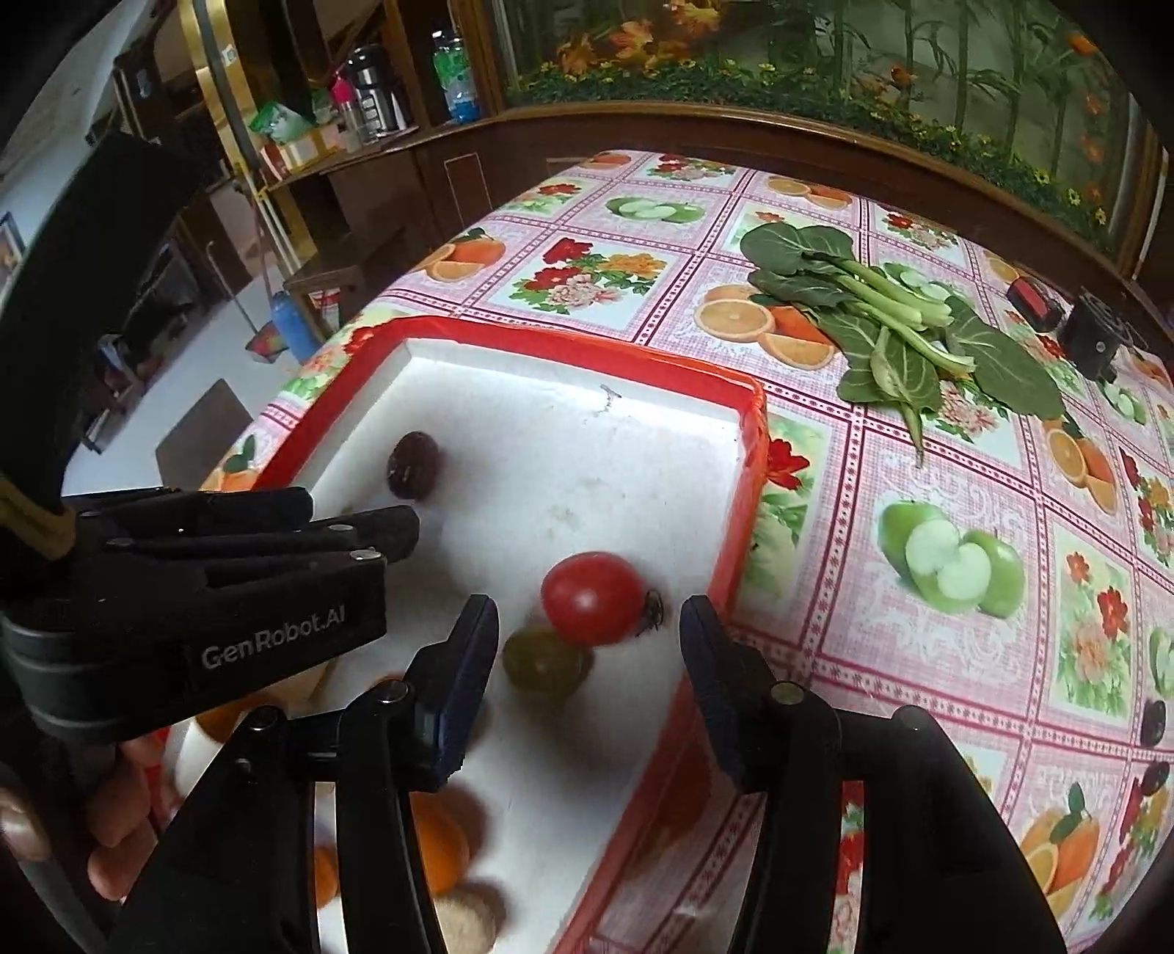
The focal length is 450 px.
estimated width of the red tomato at <596, 601>: 31 millimetres
less depth (the dark red wrinkled date at <413, 465> vs the red tomato at <596, 601>): The red tomato
the tray at <572, 442> z-depth: 197 millimetres
